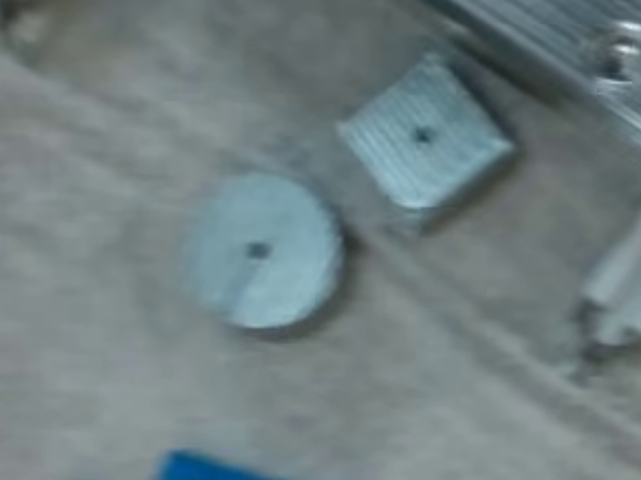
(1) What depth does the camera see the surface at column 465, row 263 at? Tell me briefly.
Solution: Maybe 0.432 m.
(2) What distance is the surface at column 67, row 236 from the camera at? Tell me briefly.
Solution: Looks like 0.461 m.
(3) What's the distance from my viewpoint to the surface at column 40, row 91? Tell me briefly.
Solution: Roughly 0.471 m.
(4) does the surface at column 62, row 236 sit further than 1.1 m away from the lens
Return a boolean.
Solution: false
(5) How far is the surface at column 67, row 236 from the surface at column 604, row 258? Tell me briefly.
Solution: Estimated: 0.179 m.
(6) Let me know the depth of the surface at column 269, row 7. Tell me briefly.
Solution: Depth: 0.461 m.
